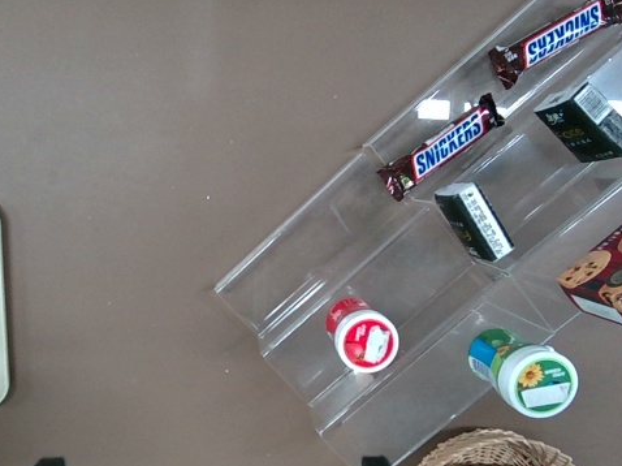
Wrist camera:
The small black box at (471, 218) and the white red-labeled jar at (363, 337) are 14.1 centimeters apart.
